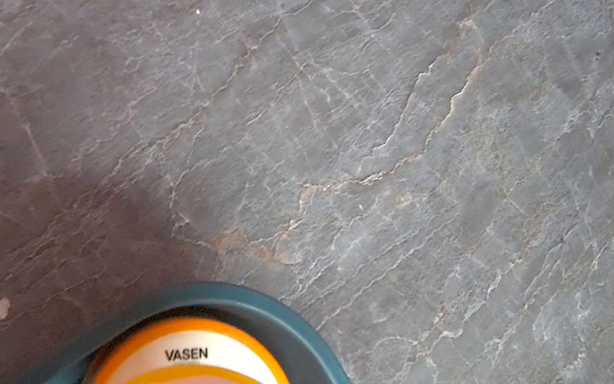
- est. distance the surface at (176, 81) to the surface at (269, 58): 0.048 m.
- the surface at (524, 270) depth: 0.278 m.
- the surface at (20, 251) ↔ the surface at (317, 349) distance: 0.118 m.
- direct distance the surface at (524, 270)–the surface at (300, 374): 0.174 m.
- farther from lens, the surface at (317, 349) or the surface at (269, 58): The surface at (269, 58).
